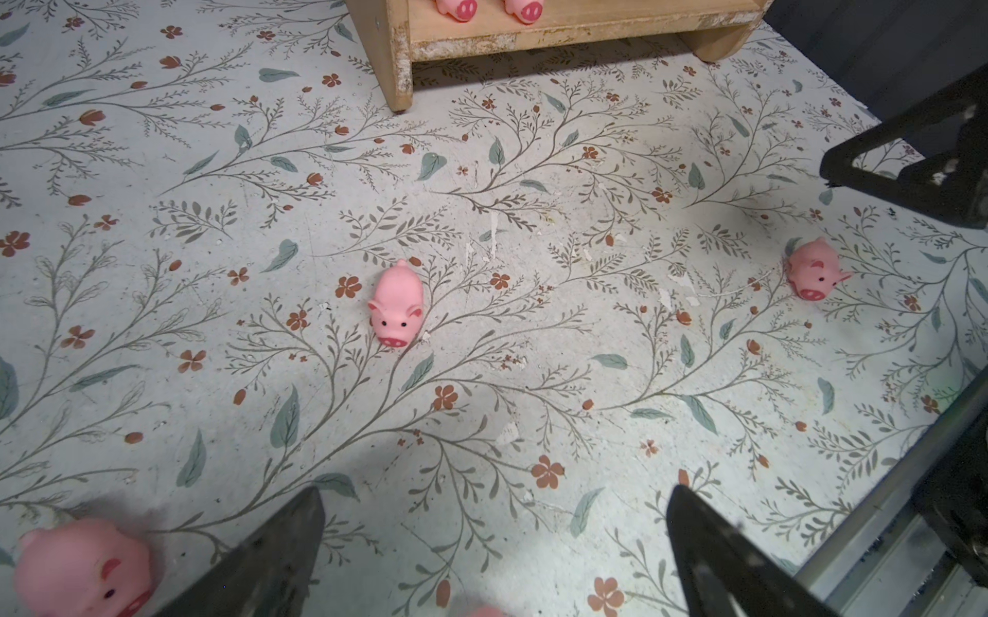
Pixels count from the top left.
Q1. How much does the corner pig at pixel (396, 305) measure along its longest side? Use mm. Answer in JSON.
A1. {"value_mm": 48}

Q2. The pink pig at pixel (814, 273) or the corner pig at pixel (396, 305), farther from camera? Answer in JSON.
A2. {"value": "pink pig"}

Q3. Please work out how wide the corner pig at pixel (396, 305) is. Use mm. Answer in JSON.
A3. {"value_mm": 31}

